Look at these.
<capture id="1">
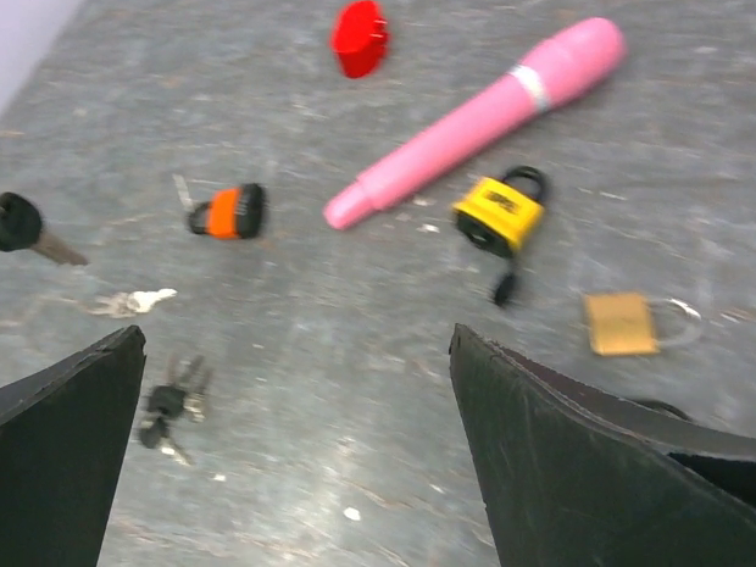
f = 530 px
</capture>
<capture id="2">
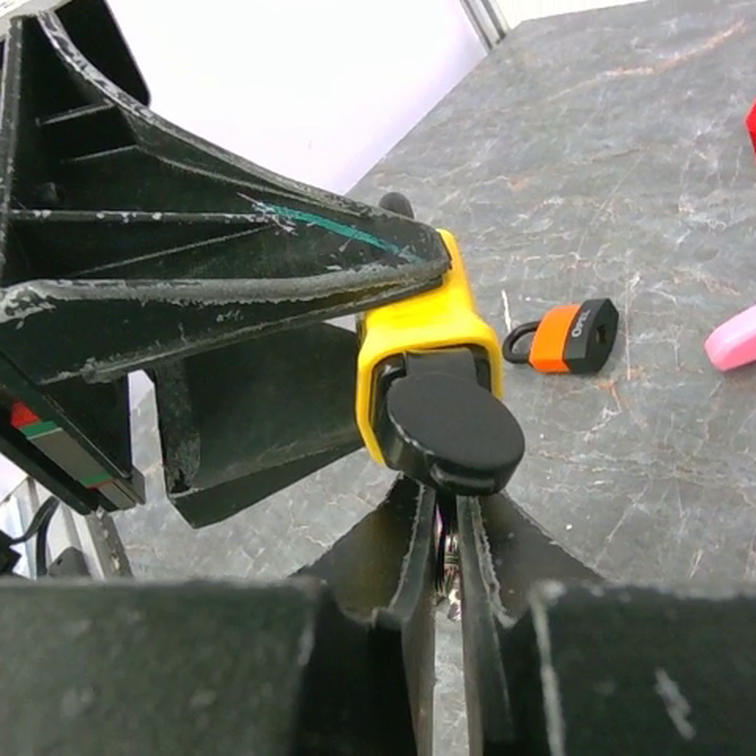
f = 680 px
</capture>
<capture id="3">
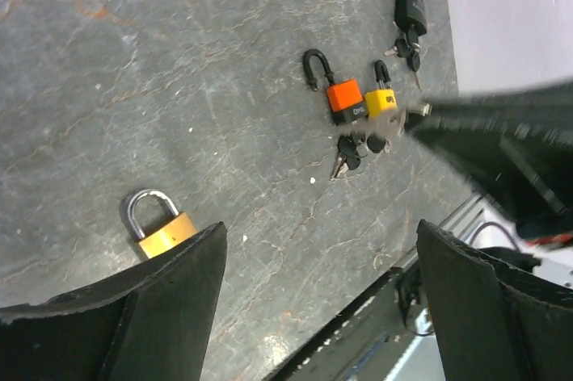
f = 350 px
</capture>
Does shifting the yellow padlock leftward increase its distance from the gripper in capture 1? no
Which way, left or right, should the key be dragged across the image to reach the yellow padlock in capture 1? right
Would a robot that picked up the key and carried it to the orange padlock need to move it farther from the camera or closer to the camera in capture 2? farther
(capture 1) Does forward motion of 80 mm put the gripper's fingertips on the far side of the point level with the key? no
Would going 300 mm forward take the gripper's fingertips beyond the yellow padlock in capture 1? yes
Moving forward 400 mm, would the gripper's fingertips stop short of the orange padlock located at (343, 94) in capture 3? no
